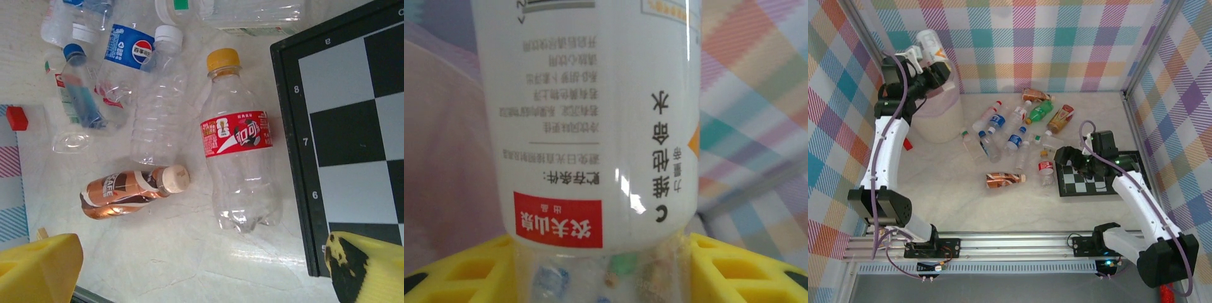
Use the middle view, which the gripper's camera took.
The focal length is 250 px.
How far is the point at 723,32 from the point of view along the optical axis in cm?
38.0

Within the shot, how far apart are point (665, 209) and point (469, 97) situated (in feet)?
0.820

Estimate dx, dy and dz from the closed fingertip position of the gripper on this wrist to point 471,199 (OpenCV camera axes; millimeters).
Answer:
(-161, 23, 207)

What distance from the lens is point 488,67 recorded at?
66mm

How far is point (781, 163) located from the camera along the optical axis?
0.762 meters

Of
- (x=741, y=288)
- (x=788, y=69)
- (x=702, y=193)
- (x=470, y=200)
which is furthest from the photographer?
(x=702, y=193)

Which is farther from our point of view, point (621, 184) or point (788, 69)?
point (788, 69)

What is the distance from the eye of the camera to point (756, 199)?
2.753 ft

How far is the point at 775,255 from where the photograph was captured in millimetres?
757

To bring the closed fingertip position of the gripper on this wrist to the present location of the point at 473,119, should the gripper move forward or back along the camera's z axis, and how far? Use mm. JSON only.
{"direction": "forward", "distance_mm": 166}

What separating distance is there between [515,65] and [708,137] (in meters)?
0.594

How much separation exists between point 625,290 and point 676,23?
0.228ft

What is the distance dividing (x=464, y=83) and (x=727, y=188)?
2.732 ft

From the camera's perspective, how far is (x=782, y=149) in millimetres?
696

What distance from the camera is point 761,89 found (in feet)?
1.609

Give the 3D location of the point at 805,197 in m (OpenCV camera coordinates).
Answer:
(0.607, 0.136, 0.732)

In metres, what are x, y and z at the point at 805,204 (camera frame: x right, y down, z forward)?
(0.603, 0.154, 0.730)

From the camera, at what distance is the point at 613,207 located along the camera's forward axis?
0.202 ft

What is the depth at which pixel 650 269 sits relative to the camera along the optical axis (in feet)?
0.215

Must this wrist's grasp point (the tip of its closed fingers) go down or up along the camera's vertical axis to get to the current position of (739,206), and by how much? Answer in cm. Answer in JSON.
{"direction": "down", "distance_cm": 15.8}

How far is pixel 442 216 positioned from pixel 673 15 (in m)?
0.394

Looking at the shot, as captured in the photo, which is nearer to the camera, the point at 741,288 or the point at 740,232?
the point at 741,288

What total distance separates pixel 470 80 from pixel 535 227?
23.1 cm

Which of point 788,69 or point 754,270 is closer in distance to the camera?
point 754,270

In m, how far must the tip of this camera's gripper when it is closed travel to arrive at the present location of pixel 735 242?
0.938

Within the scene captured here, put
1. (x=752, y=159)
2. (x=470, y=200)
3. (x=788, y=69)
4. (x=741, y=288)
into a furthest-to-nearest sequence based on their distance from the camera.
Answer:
1. (x=752, y=159)
2. (x=788, y=69)
3. (x=470, y=200)
4. (x=741, y=288)

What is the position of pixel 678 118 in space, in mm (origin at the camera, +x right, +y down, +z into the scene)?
(20, -9, 66)
